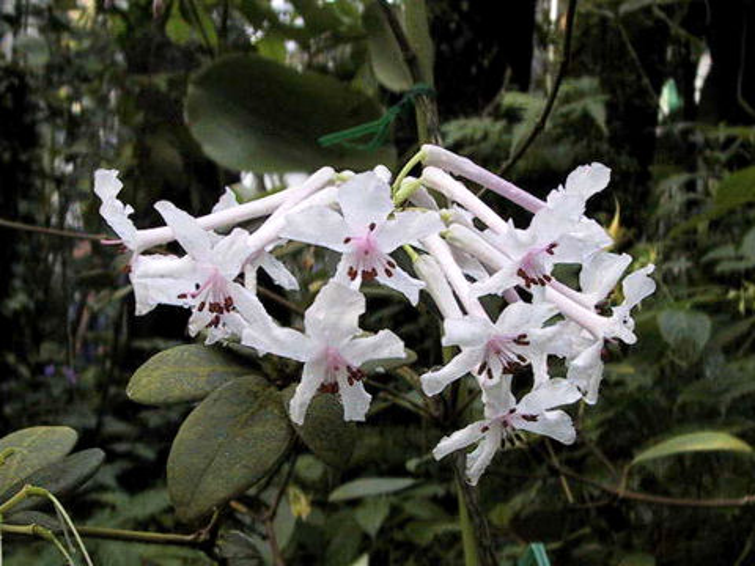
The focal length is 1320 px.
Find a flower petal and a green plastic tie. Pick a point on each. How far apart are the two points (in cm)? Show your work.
Flower petal: pixel (115, 206), depth ~ 34.1 cm
Green plastic tie: pixel (375, 124), depth ~ 39.1 cm
Gap across the image ~ 7.3 cm
Depth gap = 39.1 - 34.1 = 5.0 cm
Straight-line distance = sqrt(gap across the image**2 + depth gap**2) = sqrt(7.3**2 + 5.0**2) = 8.8 cm
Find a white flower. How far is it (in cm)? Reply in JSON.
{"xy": [327, 349], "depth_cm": 31.5}
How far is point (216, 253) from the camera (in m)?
0.318
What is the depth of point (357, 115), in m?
0.522
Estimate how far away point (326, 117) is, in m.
0.517
